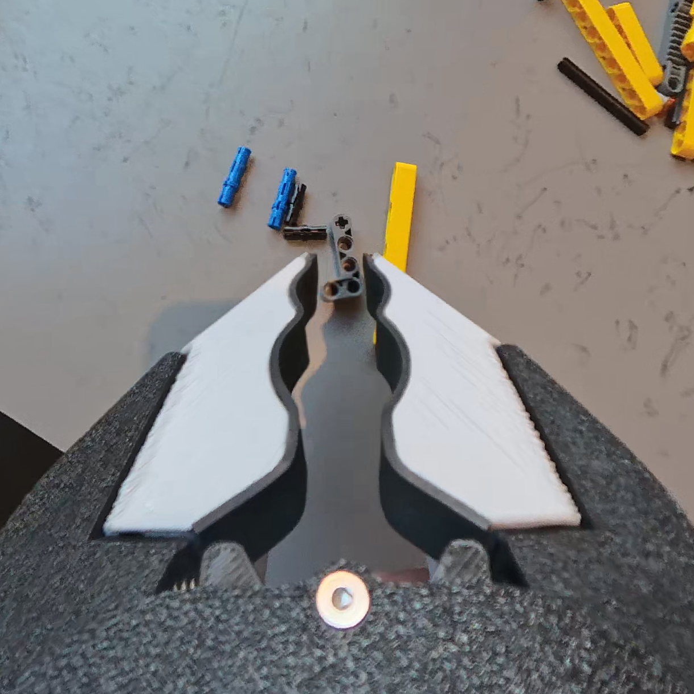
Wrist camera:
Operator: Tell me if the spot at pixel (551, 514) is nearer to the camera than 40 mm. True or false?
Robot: false
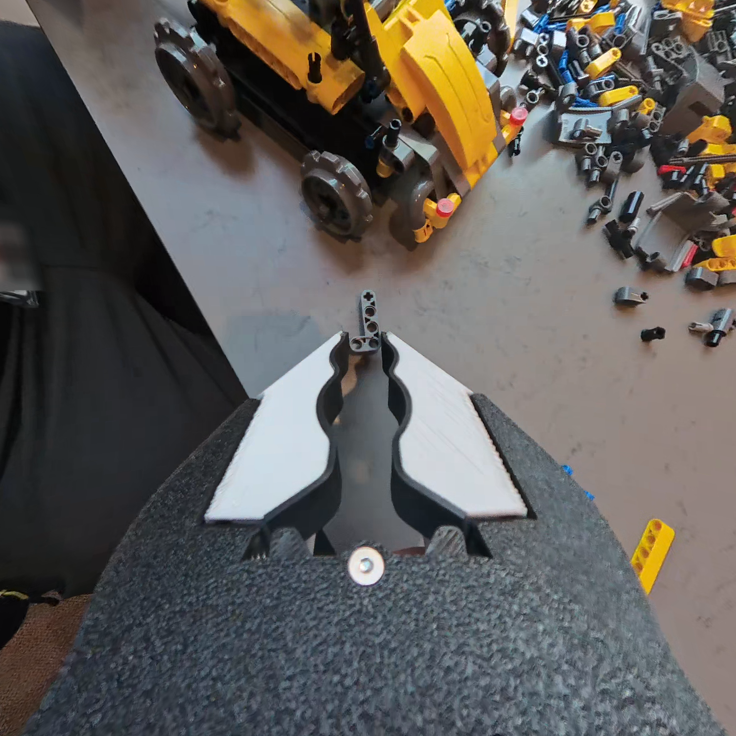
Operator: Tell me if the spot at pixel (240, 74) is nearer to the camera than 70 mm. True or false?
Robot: false
